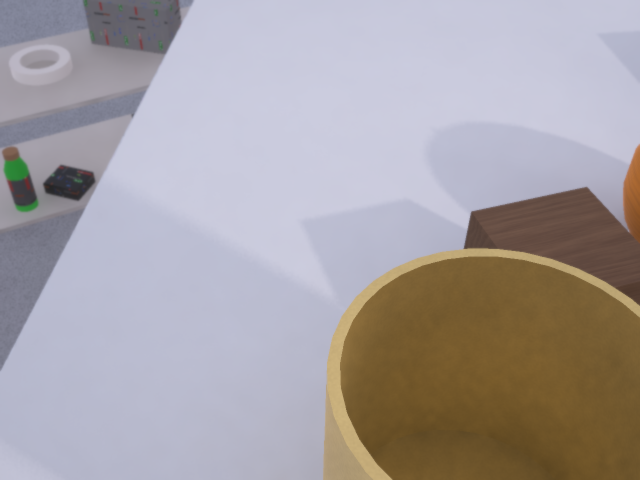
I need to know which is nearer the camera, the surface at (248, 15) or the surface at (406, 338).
The surface at (406, 338).
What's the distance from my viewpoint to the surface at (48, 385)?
27.4 cm.
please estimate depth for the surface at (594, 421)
21.7 cm.
